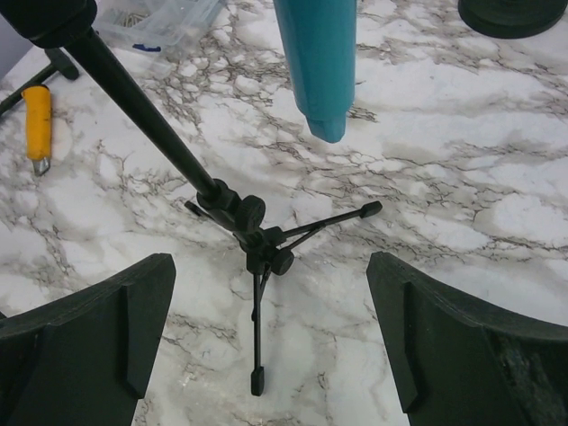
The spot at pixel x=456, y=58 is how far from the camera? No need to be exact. 0.39 m
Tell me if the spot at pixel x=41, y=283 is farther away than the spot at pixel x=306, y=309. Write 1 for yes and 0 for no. 1
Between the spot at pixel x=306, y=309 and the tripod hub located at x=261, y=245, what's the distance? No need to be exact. 0.09 m
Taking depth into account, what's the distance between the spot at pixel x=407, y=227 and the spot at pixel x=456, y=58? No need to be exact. 0.21 m
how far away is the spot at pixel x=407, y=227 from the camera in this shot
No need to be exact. 0.33 m
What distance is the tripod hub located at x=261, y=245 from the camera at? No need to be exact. 0.26 m
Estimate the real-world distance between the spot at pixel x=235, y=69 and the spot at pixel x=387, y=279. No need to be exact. 0.40 m
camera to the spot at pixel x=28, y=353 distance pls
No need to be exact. 0.07 m
